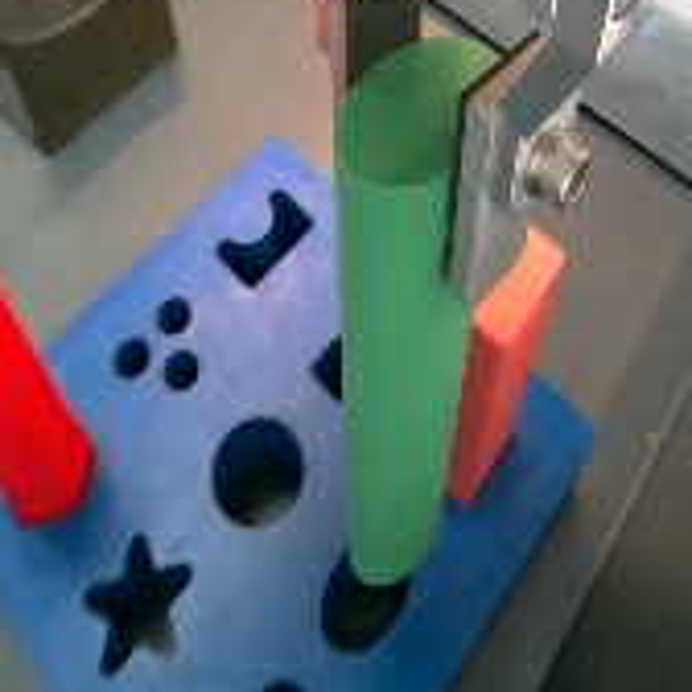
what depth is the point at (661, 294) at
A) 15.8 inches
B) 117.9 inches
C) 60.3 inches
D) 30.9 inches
A)
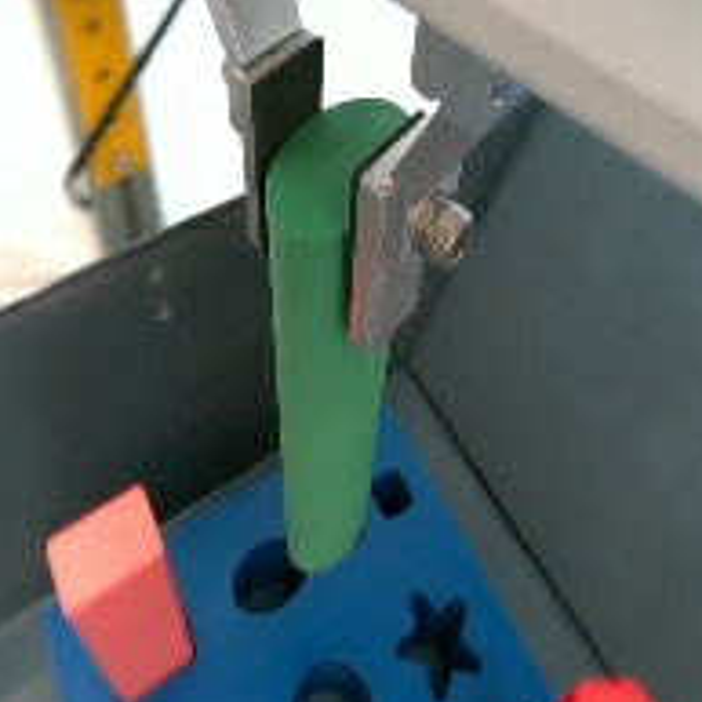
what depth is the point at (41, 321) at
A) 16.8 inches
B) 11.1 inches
B)
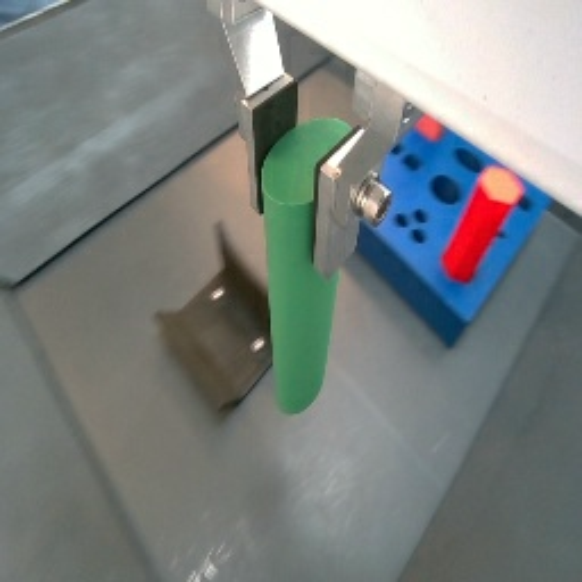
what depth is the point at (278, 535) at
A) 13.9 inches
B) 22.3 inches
A)
